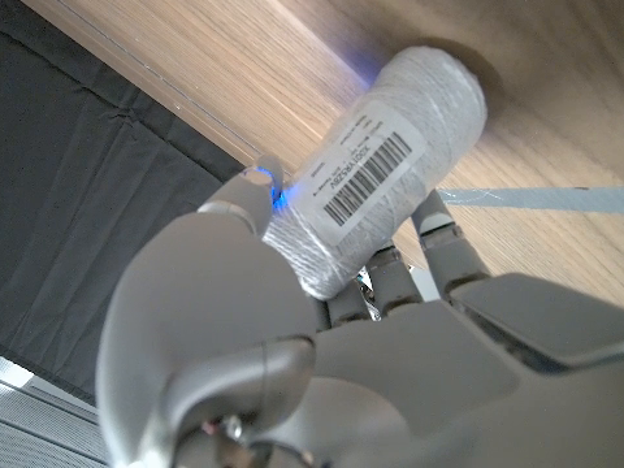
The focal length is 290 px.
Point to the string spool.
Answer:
(378, 161)

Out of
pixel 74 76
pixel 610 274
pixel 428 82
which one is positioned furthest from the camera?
pixel 74 76

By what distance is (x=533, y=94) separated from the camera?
12.0 cm

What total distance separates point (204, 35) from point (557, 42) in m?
0.226

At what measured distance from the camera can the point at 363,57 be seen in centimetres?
15.2

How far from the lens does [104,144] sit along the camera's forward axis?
729 millimetres

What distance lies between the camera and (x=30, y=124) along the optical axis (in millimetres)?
685

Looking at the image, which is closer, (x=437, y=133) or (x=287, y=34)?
(x=437, y=133)

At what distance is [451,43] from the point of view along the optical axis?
0.389 ft

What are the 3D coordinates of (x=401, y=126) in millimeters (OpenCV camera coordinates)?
(30, -34, 108)

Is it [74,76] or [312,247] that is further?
[74,76]

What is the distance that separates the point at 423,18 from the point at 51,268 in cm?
103.2

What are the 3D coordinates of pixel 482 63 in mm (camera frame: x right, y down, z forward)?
(62, -58, 119)

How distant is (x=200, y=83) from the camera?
0.347 meters

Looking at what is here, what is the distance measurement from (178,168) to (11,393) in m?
1.650

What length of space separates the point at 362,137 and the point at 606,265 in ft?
0.602

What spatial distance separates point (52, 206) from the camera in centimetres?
72.6

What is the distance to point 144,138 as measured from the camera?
74.7 centimetres
